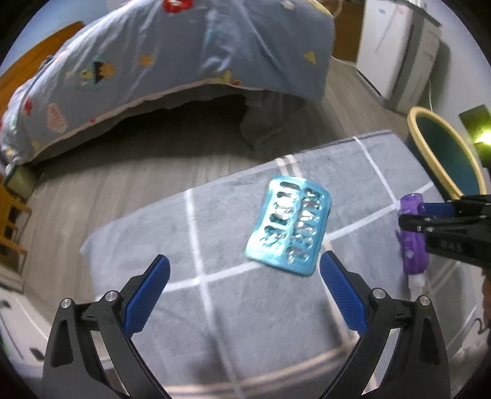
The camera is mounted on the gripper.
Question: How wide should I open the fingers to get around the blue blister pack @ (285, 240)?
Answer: 6.8 cm.

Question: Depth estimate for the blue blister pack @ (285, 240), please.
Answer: 17.6 cm.

